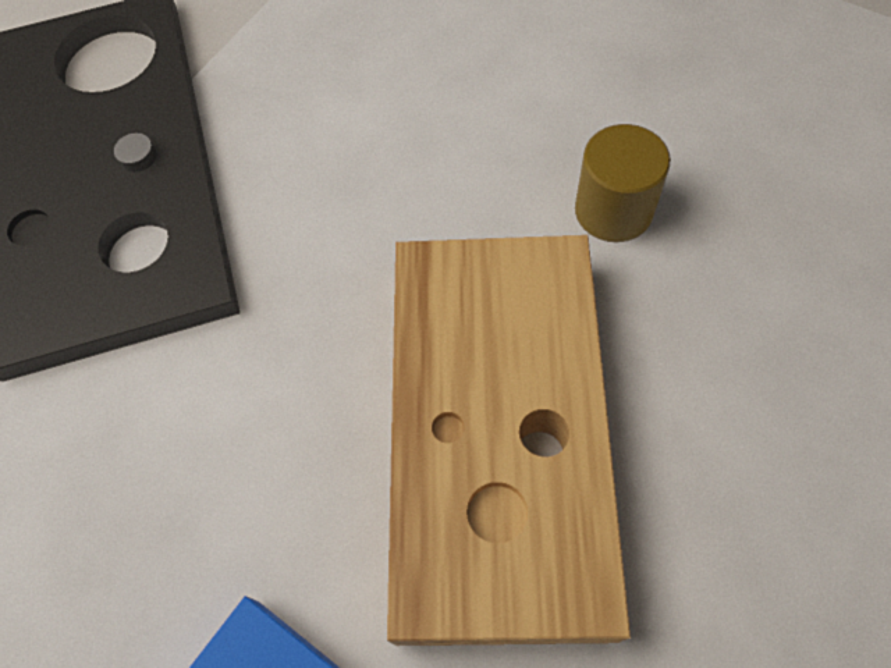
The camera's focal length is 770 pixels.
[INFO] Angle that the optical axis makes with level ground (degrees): 64
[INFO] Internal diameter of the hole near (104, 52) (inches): 2
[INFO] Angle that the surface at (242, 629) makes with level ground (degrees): 0
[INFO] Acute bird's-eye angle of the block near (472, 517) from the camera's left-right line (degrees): 89
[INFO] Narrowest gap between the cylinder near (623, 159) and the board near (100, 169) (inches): 5
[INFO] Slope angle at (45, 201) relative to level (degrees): 0
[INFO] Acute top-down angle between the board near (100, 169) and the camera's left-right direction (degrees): 73
